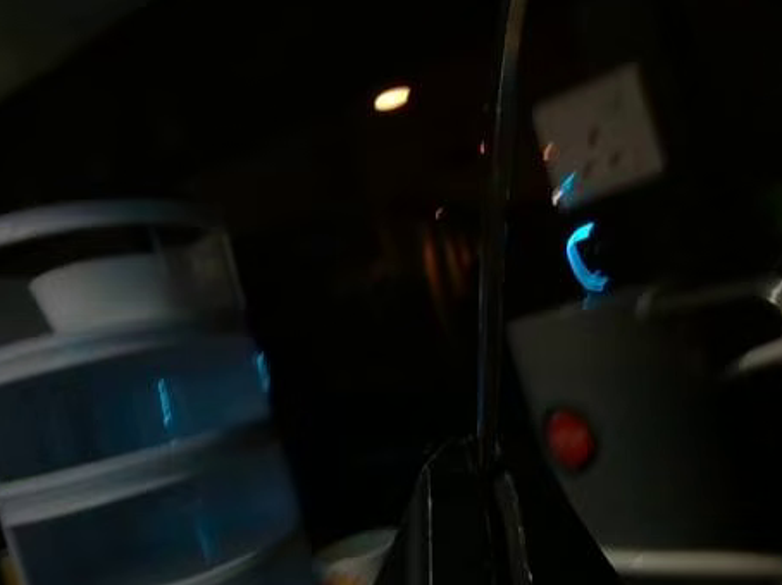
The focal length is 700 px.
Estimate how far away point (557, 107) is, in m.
0.515
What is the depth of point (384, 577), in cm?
7.9
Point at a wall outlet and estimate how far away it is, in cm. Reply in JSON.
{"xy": [600, 131], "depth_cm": 50.3}
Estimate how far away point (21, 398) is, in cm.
51.4
